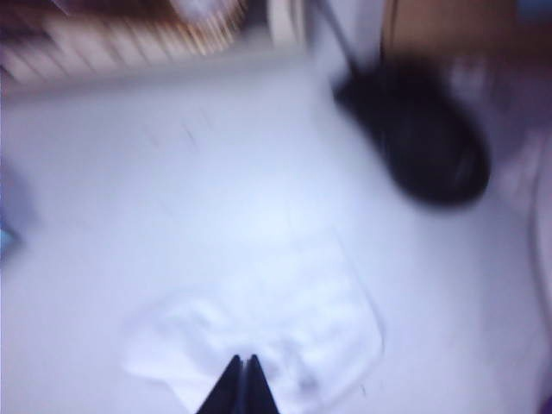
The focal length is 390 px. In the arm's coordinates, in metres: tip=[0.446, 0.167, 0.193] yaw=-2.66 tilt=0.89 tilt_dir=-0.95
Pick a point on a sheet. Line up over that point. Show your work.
Sheet: pixel (267, 344)
Where the gripper would land: (313, 348)
Offset right in the image ≈ -0.029 m
Offset up in the image ≈ 0.002 m
Image right, in the arm's axes = (cos(yaw), sin(yaw)) = (cos(-2.66), sin(-2.66)) = (-0.886, -0.463)
Image up, in the arm's axes = (-sin(yaw), cos(yaw)) = (0.463, -0.886)
Move = offset right · image right + offset up · image up = -0.029 · (-0.886, -0.463) + 0.002 · (0.463, -0.886) = (0.027, 0.012) m
Target = tip + move = (0.446, 0.167) + (0.027, 0.012) = (0.473, 0.179) m
Distance to move = √(0.027² + 0.012²) = 0.030 m
Already lined up (within 0.02 m)? 0.030 ≥ 0.02, so no
